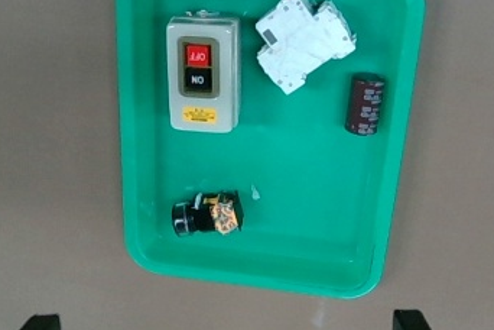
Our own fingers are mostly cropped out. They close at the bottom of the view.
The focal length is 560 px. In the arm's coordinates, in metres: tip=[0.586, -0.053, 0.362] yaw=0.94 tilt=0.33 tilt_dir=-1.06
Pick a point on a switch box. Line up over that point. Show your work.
Switch box: at (201, 39)
Spot straight below the gripper: (307, 36)
Offset right in the image: about -0.087 m
Offset up in the image: about 0.000 m
Image right, in the arm's axes = (cos(yaw), sin(yaw)) = (cos(0.94), sin(0.94)) = (0.590, 0.808)
Image up, in the arm's axes = (-sin(yaw), cos(yaw)) = (-0.808, 0.590)
Move = offset right * image right + offset up * image up = -0.087 * (0.590, 0.808) + 0.000 * (-0.808, 0.590) = (-0.051, -0.070) m
New position = tip + move = (0.586, -0.053) + (-0.051, -0.070) = (0.535, -0.123) m
Distance to move = sqrt((-0.051)^2 + (-0.070)^2) = 0.087 m
Lined up already (within 0.02 m)? 0.087 >= 0.02, so no
